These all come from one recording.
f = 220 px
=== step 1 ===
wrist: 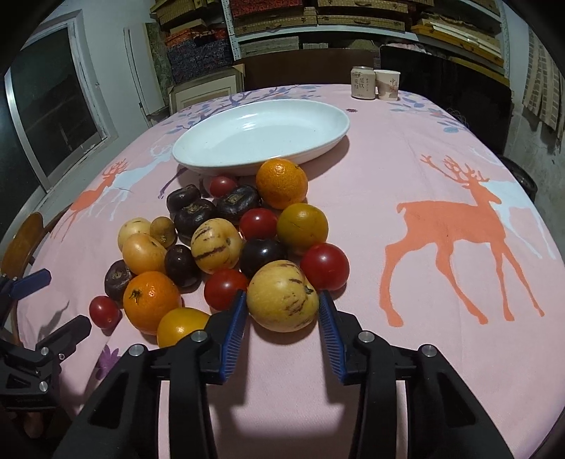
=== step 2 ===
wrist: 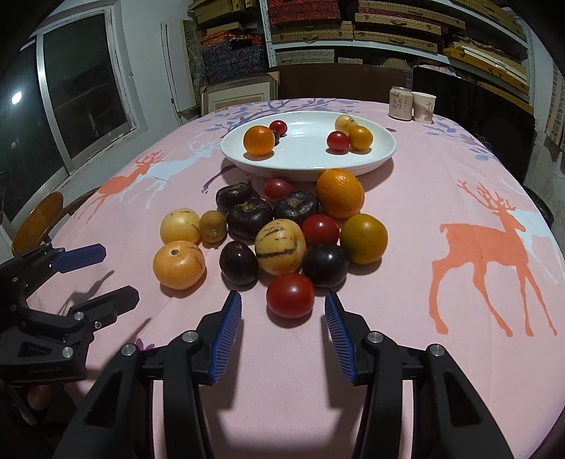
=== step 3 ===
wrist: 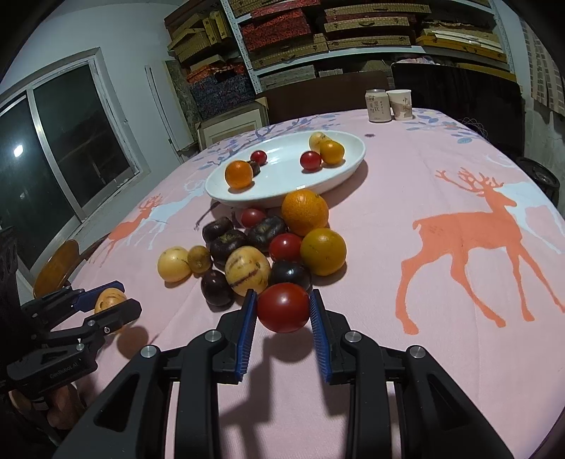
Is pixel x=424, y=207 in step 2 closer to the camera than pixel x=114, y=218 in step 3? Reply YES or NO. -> YES.
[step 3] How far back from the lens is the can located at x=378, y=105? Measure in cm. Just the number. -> 44.4
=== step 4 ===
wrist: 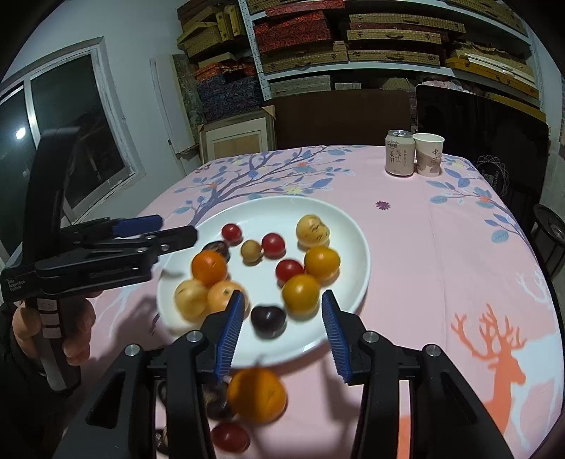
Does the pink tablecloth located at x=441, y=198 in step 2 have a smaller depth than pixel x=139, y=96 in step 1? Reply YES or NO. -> YES.
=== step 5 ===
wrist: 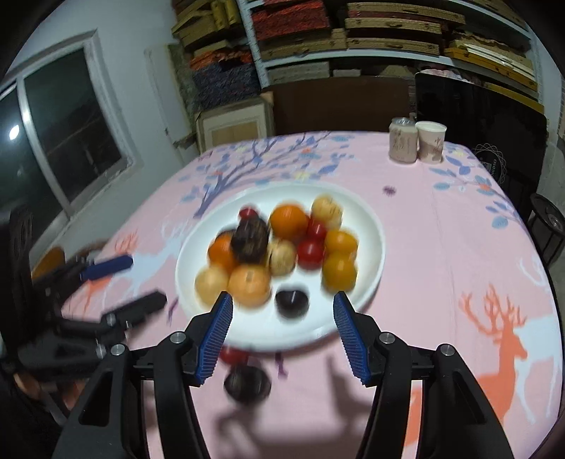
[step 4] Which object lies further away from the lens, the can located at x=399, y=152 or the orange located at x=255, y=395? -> can
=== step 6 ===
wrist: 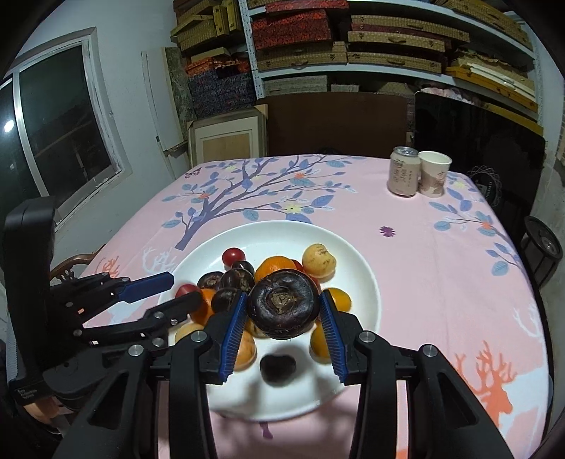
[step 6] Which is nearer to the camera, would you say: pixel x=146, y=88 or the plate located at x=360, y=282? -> plate located at x=360, y=282
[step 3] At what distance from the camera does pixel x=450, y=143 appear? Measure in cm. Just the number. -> 28.9
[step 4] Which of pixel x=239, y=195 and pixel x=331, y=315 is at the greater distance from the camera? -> pixel x=239, y=195
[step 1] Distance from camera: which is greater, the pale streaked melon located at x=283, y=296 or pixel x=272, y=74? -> pixel x=272, y=74
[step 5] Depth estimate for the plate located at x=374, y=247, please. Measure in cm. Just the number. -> 22.9
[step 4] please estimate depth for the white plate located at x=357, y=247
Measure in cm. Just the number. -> 23.7
